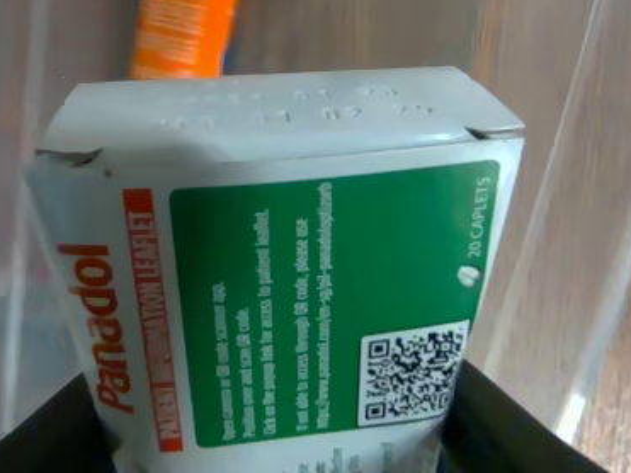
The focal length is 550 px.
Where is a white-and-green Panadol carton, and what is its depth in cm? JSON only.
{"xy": [272, 208], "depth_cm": 5.6}
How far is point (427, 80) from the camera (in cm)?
6.9
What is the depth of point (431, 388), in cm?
6.9
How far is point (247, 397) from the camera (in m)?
0.065
